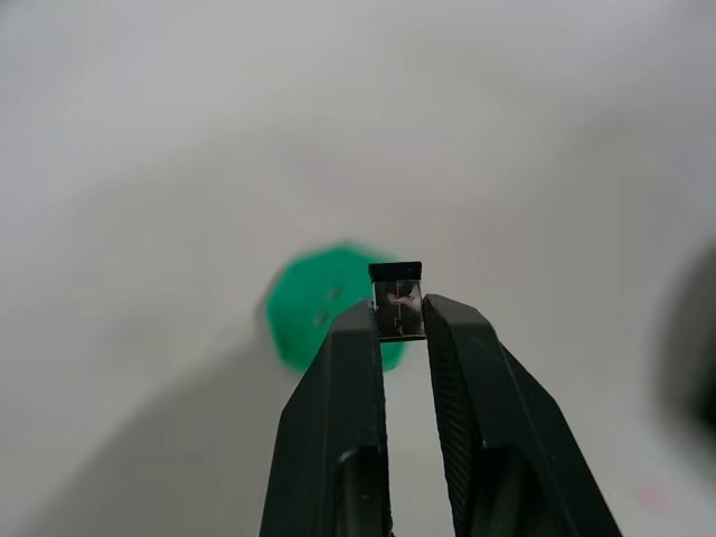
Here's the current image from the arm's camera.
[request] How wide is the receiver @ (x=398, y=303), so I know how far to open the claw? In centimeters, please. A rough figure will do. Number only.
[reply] 1
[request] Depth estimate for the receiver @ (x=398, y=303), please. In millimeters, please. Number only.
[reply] 101
